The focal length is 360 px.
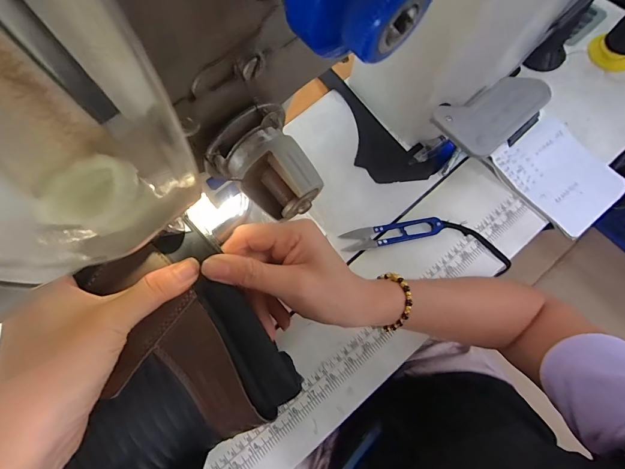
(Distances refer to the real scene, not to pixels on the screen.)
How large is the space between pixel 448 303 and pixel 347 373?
0.135 meters

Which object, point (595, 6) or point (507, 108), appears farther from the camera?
point (595, 6)

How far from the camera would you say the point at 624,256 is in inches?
54.08

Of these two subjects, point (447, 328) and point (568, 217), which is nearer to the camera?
point (447, 328)

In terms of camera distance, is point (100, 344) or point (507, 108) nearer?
point (100, 344)

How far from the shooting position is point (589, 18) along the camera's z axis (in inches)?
21.48

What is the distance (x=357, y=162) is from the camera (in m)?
0.445

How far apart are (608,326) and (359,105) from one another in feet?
5.179

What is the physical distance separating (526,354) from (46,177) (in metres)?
0.398

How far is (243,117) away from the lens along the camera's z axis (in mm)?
96

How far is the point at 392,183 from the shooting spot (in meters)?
0.441

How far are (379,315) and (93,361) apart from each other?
6.79 inches

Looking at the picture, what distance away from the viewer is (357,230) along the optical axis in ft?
1.397

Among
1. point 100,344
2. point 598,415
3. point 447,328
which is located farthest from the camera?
point 447,328

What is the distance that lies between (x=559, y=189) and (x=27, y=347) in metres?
0.519

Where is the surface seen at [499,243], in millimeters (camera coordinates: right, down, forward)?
(214, 10, 406)

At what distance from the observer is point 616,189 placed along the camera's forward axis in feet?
1.411

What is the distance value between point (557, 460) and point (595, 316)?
4.426ft

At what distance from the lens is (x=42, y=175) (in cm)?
7.4

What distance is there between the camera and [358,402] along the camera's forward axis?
368mm

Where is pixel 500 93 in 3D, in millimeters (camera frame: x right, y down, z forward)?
(194, -146, 367)

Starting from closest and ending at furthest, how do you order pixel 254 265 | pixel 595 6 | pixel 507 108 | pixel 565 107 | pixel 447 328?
pixel 254 265 < pixel 447 328 < pixel 507 108 < pixel 565 107 < pixel 595 6

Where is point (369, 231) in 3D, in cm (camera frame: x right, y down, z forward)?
(6.8, -0.3, 42.4)
